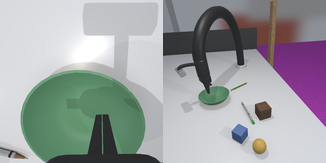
From the lens, the bowl at <74, 111> is about 195mm away.
Looking through the camera, the surface at <5, 60> is about 191mm away.
The surface at <150, 102> lies at roughly 173mm from the camera.
The distance between the lens and the surface at <34, 76> is 191mm.
